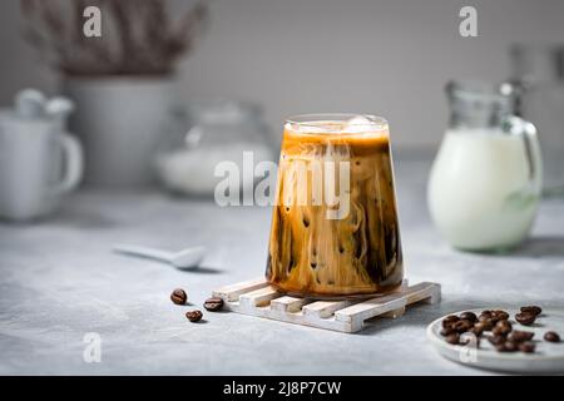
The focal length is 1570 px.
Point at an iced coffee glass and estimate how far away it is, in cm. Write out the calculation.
Location: (335, 209)
Opposite edges: (334, 297), (336, 114)
Span in the image = √((336 - 334)² + (297 - 114)²) = 183 px
Physical span ≈ 11.7 cm
Depth = focal length · physical span / span in the image = 1570 · 11.7 / 183 = 100.4 cm
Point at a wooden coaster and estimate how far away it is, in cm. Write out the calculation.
Location: (321, 311)
Opposite edges: (213, 293), (436, 301)
Span in the image = √((436 - 213)² + (301 - 293)²) = 223 px
Physical span ≈ 14.3 cm
Depth = focal length · physical span / span in the image = 1570 · 14.3 / 223 = 100.7 cm
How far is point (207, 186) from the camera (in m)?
1.449
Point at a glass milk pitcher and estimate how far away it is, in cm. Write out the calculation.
Location: (485, 171)
Opposite edges: (484, 249), (485, 84)
Span in the image = √((485 - 484)² + (249 - 84)²) = 165 px
Physical span ≈ 12.5 cm
Depth = focal length · physical span / span in the image = 1570 · 12.5 / 165 = 118.9 cm
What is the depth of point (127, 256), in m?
1.212
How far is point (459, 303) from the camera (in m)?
1.057
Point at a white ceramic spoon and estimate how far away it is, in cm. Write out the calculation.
Location: (166, 256)
Opposite edges: (113, 248), (202, 258)
Span in the image = √((202 - 113)² + (258 - 248)²) = 90 px
Physical span ≈ 6.6 cm
Depth = focal length · physical span / span in the image = 1570 · 6.6 / 90 = 115.1 cm
